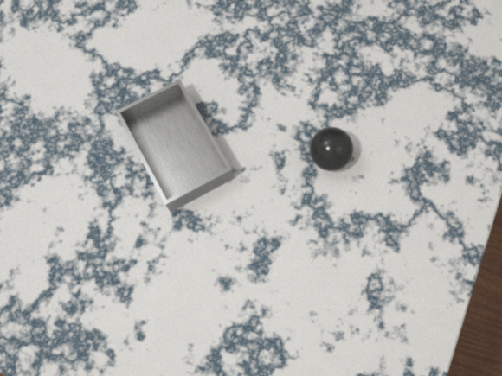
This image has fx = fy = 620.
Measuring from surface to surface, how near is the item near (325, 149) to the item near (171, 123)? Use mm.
71 millimeters
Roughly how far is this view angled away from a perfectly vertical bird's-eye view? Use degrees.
19 degrees
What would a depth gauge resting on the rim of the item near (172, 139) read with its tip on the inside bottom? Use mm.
21 millimeters
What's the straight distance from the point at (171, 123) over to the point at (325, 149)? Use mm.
151 millimeters
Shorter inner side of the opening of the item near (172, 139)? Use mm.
59 millimeters
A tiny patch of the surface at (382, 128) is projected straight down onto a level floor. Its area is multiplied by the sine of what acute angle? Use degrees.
90 degrees
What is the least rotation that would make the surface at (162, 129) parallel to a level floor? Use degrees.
0 degrees
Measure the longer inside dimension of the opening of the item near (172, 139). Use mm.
96 millimeters
